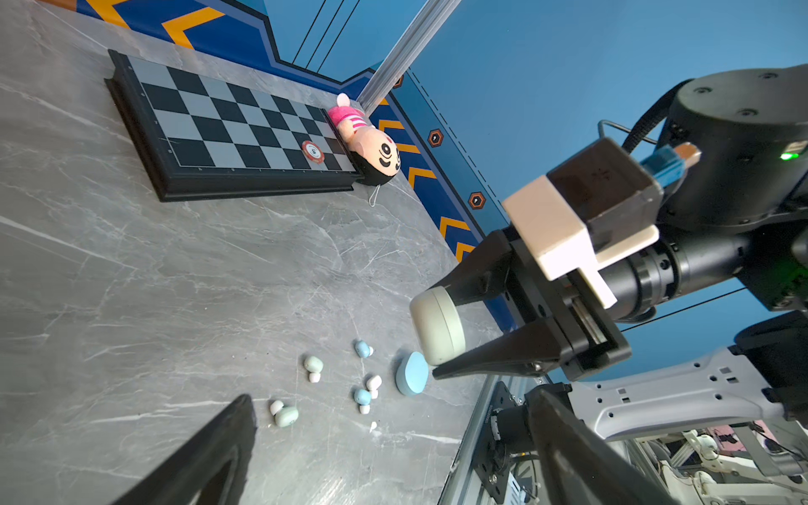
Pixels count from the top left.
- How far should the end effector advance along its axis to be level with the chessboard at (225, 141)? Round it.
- roughly 12 inches
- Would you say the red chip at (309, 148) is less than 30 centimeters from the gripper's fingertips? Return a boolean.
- false
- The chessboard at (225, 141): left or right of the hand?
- left
